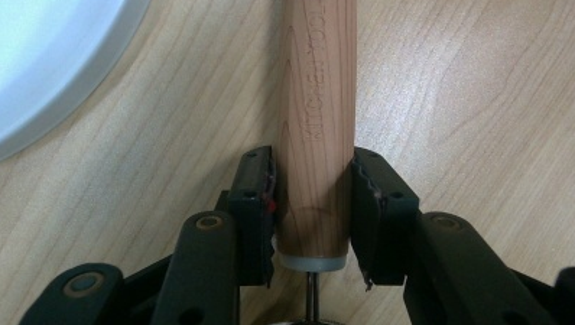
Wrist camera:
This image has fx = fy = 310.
### how much further is point (457, 161) than point (403, 182) from the cam
Round it.
4 cm.

### is point (195, 228) closer than 10 cm to the camera
(Y/N)
Y.

### Estimate the camera's range to point (78, 129). Round it.
10 cm.

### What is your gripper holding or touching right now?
My gripper's two black fingers are closed around a wooden handle.

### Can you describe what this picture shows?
A black two-fingered gripper has hold of a wooden-handled utensil with a metal shaft, above a light wood-grain surface with part of a pale, round-edged object at the upper left.

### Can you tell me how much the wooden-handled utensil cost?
No, I can't tell its price from this photo.

### From the camera, how far is the round wooden handle @ (317, 127)? Round it.
8 cm.

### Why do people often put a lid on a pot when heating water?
A lid keeps the heat in, so the water boils faster.

